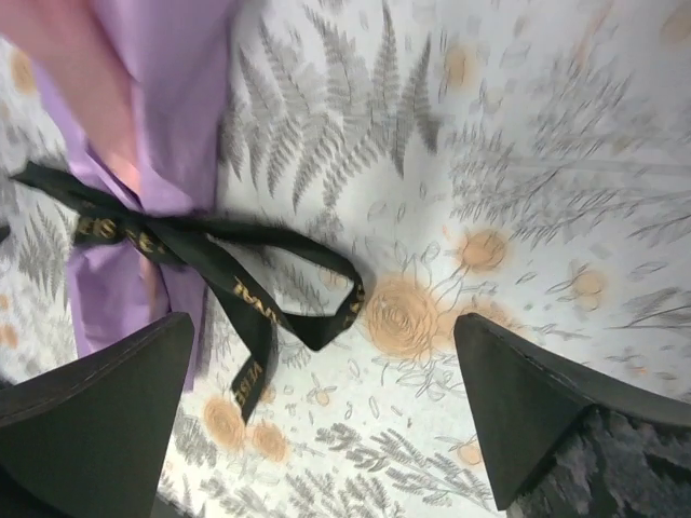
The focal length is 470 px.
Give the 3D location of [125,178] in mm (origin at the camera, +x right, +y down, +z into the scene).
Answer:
(-121, -44, 252)

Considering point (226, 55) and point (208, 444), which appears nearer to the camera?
point (226, 55)

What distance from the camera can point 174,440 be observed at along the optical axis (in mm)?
371

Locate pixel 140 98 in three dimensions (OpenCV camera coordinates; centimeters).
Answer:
(-9.5, -7.4, 21.2)

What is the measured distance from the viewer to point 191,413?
351 millimetres

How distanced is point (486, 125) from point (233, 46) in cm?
15.0

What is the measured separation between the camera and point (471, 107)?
206mm

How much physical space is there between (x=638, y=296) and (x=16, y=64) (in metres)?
0.465

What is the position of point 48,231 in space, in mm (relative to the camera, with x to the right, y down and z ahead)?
(-265, -25, 403)

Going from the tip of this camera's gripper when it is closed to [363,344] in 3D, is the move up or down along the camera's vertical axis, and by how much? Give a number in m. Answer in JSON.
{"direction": "down", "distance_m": 0.028}

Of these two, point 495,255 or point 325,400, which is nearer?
point 495,255

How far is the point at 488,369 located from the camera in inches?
4.84

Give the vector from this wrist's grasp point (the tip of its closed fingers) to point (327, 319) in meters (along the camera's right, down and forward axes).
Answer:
(-0.003, 0.014, 0.108)

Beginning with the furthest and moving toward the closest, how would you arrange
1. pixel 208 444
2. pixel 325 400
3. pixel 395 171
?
1. pixel 208 444
2. pixel 325 400
3. pixel 395 171

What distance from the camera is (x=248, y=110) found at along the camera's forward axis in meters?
0.266

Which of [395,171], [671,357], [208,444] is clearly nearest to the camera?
[671,357]

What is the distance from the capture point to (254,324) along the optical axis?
27.1 centimetres

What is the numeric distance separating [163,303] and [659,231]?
0.840 ft

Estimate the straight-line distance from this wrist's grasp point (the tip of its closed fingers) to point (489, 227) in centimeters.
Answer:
10.2

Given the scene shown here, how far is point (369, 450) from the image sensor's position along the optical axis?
0.273m

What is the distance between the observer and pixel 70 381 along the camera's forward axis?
8.6cm

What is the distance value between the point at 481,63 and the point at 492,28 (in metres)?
0.014

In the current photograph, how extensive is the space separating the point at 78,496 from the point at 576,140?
198 millimetres

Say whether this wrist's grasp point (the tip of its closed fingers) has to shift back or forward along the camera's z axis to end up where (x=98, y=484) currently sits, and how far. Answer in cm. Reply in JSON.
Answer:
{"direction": "back", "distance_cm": 6.2}

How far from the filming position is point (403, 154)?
22.6cm

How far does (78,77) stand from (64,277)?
0.261 meters
